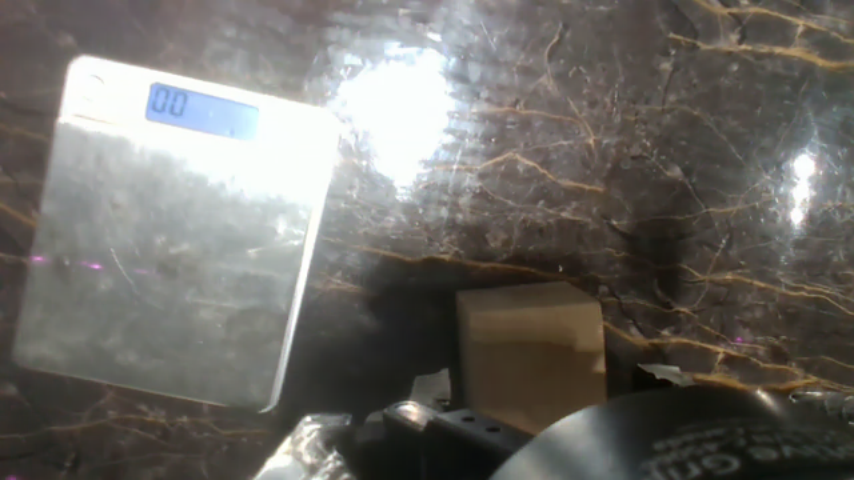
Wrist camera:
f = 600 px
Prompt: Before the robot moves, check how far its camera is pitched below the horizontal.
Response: approximately 85 deg

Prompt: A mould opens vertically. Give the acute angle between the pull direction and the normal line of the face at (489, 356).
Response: approximately 5 deg

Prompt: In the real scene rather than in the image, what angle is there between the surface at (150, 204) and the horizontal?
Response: approximately 3 deg

